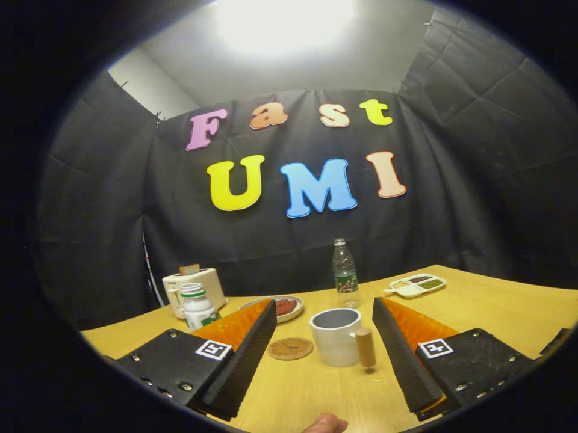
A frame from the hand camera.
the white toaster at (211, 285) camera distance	57.8 centimetres
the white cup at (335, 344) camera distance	21.0 centimetres
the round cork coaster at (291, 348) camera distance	28.6 centimetres
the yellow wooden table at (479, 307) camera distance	21.6 centimetres
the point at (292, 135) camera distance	98.6 centimetres
